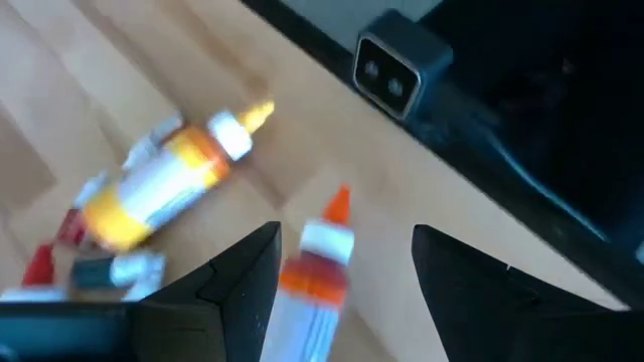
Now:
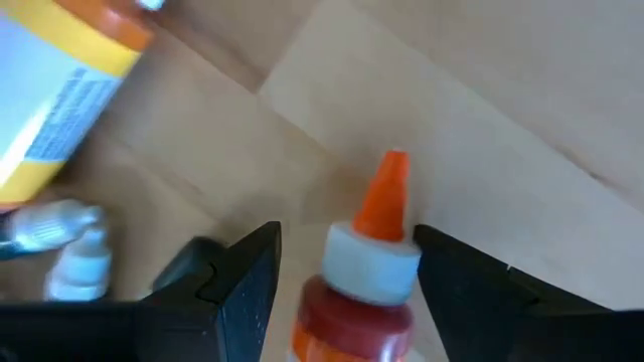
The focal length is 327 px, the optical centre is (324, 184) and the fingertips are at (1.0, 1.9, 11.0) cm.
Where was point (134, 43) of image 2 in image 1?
[219, 174]
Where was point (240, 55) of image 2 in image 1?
[274, 189]
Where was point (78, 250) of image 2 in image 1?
[144, 285]
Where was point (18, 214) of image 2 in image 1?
[115, 259]
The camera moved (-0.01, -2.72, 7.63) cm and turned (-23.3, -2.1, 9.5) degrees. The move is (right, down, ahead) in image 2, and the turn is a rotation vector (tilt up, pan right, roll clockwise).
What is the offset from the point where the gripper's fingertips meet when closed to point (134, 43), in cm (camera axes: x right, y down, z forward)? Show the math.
In image 1: (219, 174)
Lens distortion: small
With the camera's turn undone = (219, 174) rotated by (23.3, 2.1, -9.5) degrees = (211, 52)
Disparity in x = 211 - 134 = 77 px
Pixels from centre = 211 - 324 = -113 px
Depth = (focal length * move right - pixels from centre * move ahead) / disparity = (327 * (-0.01) - (-113) * 7.63) / 77 = (-3.27 - (-862.19)) / 77 = 858.92 / 77 = 11.2 cm
Right of the camera = (x - centre x) * depth / focal length = (134 - 324) * 11.2 / 327 = -6.5 cm
Down from the camera = (y - centre y) * depth / focal length = (43 - 184) * 11.2 / 327 = -4.8 cm
From the fingertips = (right, down, depth) - fingertips = (-6.5, -4.8, 11.2) - (1.0, 1.9, 11.0) = (-7.5, -6.7, 0.2) cm
Would the fingertips close on that exact spot? no
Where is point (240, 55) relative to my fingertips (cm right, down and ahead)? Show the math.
In image 1: (274, 189)
Lens distortion: small
With the camera's turn undone = (274, 189) rotated by (23.3, 2.1, -9.5) degrees = (273, 58)
Disparity in x = 273 - 240 = 33 px
Pixels from centre = 273 - 324 = -51 px
Depth = (focal length * move right - pixels from centre * move ahead) / disparity = (327 * (-0.01) - (-51) * 7.63) / 33 = (-3.27 - (-389.13)) / 33 = 385.86 / 33 = 11.7 cm
Right of the camera = (x - centre x) * depth / focal length = (240 - 324) * 11.7 / 327 = -3.0 cm
Down from the camera = (y - centre y) * depth / focal length = (55 - 184) * 11.7 / 327 = -4.6 cm
From the fingertips = (right, down, depth) - fingertips = (-3.0, -4.6, 11.7) - (1.0, 1.9, 11.0) = (-4.0, -6.5, 0.7) cm
Would the fingertips close on that exact spot? no
